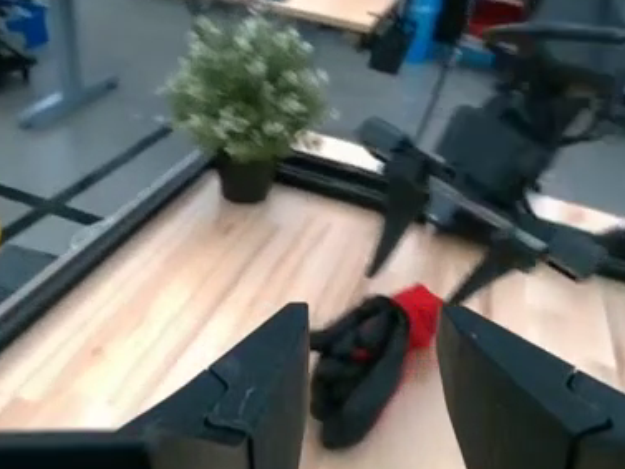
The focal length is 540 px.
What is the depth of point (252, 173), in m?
0.65
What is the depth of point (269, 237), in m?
0.63
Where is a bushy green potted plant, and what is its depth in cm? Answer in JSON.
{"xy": [244, 90], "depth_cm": 56.6}
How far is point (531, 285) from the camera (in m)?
0.63
